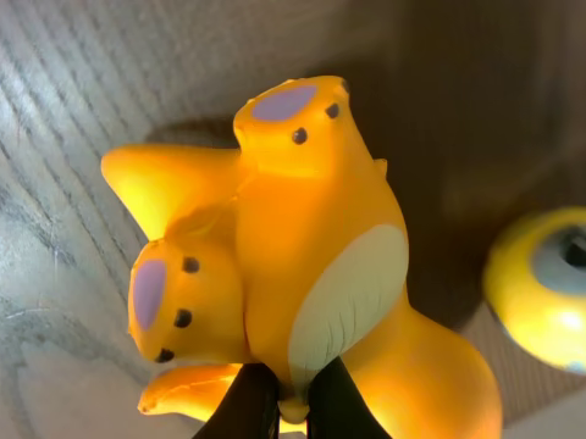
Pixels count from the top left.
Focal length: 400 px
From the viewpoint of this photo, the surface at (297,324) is 7.3 centimetres away.
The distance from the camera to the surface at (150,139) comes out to 13.2 centimetres.
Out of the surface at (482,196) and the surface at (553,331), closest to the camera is the surface at (553,331).
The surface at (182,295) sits 7.3 centimetres from the camera.
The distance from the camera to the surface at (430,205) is 16.0 centimetres.
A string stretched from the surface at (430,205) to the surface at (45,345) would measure 16.3 centimetres.
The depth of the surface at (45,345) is 15.4 centimetres.
